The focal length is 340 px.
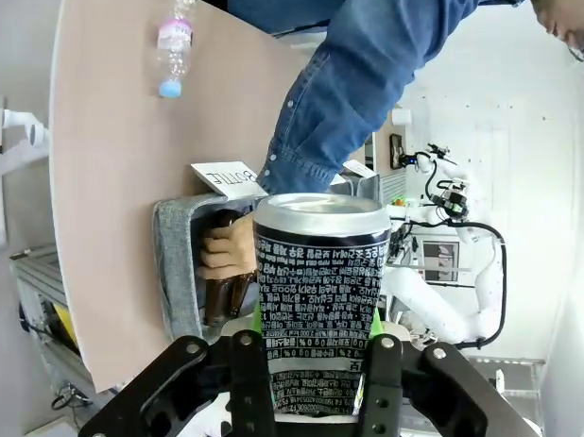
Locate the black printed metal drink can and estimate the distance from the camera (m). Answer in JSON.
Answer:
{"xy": [320, 300], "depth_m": 0.109}

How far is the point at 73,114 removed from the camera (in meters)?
0.351

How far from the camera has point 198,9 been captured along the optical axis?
52.0 centimetres

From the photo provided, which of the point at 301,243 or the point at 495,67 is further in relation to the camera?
the point at 495,67

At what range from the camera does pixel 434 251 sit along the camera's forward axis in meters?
3.002

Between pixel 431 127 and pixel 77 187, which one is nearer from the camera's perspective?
pixel 77 187

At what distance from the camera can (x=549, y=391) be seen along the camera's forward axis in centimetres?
268.7

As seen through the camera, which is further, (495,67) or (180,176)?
(495,67)

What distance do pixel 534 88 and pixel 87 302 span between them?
4.011 meters

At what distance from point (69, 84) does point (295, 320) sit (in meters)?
0.410

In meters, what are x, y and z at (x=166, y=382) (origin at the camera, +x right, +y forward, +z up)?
(-0.038, 0.090, -0.049)

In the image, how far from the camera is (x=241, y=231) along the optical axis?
20.44 inches

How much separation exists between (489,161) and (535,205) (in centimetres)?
71.4

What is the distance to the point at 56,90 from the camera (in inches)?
12.73

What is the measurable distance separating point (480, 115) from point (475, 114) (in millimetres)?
54

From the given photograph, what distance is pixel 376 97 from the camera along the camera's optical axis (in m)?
0.437

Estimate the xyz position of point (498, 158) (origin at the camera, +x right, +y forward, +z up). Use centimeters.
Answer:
(222.4, 319.8, 65.3)

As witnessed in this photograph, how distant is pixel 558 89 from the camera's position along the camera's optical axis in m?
2.652
